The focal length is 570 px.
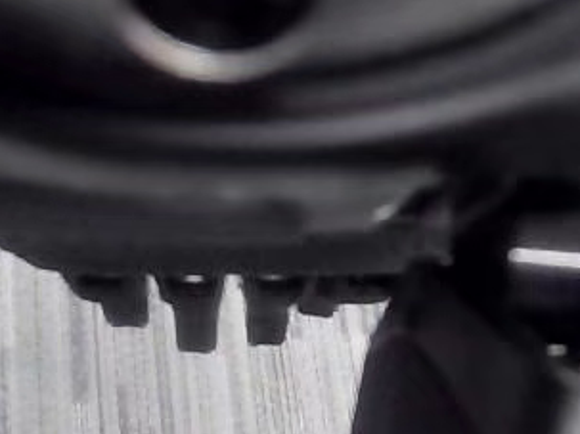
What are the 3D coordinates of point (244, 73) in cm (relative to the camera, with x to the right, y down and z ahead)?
(-0.4, -1.1, 4.7)

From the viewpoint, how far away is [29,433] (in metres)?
0.439

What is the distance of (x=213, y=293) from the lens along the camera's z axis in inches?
6.04

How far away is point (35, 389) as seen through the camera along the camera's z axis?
1.482 ft

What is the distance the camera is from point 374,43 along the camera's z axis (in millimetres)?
48

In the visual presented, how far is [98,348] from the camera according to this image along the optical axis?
18.88 inches

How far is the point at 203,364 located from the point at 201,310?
335 mm

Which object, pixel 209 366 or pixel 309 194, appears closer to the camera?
pixel 309 194

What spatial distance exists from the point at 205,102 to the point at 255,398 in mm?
497

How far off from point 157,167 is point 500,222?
31mm

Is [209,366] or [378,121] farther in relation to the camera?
[209,366]

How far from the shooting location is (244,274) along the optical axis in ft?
0.223

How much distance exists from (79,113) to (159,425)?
0.479m

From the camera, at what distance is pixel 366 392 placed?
6.0cm

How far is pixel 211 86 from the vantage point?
0.047 m

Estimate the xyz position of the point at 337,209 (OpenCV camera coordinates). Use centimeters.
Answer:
(0.4, 0.0, 5.4)

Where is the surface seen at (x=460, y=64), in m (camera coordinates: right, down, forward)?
(0.013, -0.011, 0.049)

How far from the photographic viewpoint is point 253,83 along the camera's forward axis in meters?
0.048

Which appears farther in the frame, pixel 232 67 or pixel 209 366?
pixel 209 366

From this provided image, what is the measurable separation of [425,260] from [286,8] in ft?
0.085
